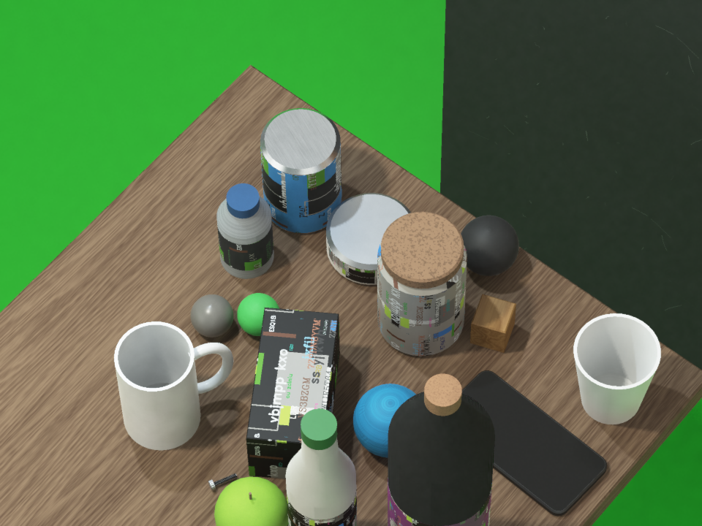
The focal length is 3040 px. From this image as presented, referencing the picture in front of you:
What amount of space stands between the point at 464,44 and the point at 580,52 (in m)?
0.195

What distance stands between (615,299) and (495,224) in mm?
766

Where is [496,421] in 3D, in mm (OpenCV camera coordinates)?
(132, 144, 2754)

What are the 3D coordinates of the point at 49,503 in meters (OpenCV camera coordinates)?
(-0.271, 0.216, 2.724)

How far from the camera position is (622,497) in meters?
3.500

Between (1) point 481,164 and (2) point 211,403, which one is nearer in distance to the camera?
(2) point 211,403

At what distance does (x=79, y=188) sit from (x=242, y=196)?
986 mm

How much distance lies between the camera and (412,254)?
2.697m

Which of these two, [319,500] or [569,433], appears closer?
[319,500]

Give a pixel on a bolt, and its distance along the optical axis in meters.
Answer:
[220,481], 2.727 meters

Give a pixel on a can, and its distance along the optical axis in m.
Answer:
[301, 169], 2.775 m

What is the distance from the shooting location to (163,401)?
105.24 inches

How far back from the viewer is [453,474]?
97.12 inches

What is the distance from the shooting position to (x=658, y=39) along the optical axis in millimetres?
3086

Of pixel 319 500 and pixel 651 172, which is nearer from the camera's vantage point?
pixel 319 500

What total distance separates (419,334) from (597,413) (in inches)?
6.96

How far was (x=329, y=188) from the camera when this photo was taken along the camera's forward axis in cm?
281.6

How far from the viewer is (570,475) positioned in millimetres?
2724

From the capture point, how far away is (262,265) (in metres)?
2.833
